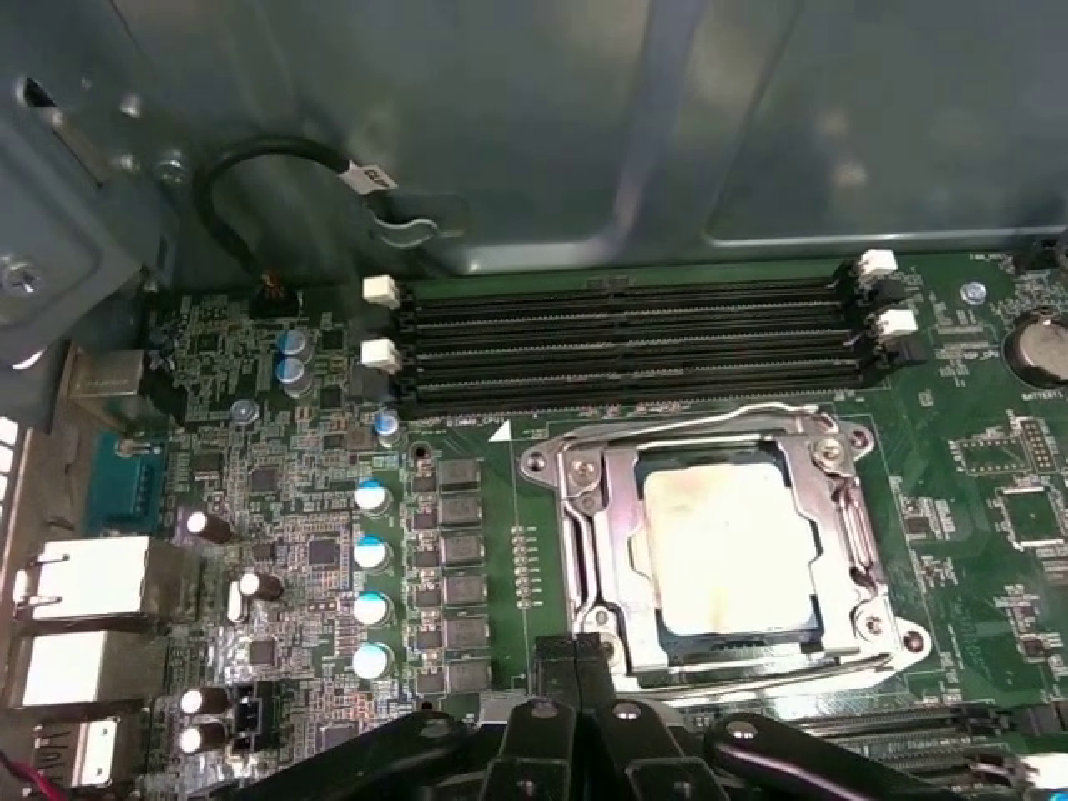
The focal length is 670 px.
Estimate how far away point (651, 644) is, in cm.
16.3
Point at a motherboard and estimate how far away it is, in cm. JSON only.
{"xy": [391, 566], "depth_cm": 17.4}
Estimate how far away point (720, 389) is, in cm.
19.5
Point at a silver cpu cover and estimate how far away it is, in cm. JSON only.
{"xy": [725, 568], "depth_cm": 16.9}
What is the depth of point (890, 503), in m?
0.185
